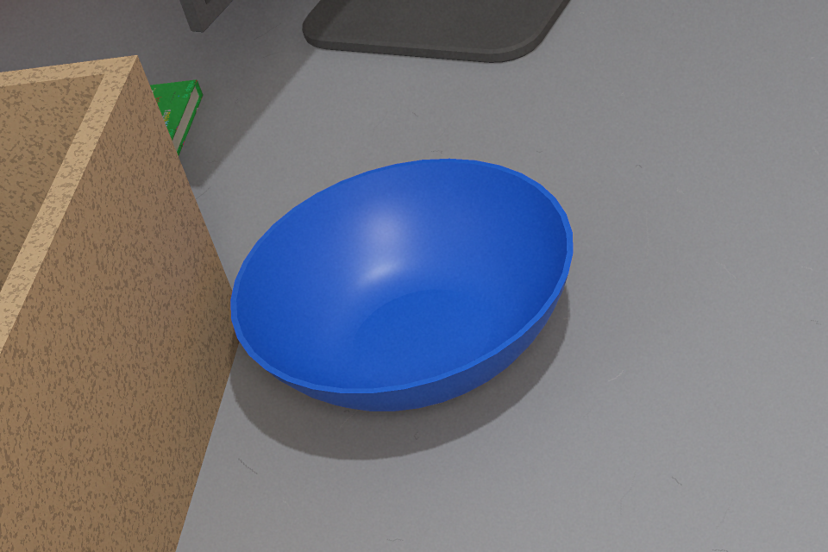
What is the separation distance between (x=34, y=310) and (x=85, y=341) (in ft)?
0.14

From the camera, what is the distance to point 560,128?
2.971 ft

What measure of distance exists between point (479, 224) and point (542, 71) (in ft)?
0.57

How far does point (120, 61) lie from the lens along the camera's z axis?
731 mm

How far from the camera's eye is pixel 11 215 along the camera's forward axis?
2.599ft

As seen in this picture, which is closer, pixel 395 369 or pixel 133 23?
pixel 395 369

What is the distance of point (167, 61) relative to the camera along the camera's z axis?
41.90 inches

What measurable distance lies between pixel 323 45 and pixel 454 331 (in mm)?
304

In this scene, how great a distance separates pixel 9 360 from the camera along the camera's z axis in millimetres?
593

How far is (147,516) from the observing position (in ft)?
2.30

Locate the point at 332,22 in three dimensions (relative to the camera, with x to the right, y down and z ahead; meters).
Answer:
(-0.053, -0.164, 1.033)

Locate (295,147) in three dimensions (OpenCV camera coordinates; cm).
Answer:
(-7.1, -7.7, 95.2)

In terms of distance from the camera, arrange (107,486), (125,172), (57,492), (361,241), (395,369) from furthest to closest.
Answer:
(361,241), (395,369), (125,172), (107,486), (57,492)

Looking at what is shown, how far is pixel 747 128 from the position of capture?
2.844ft

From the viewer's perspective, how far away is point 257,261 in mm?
798

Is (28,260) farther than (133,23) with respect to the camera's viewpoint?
No

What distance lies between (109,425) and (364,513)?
4.87 inches
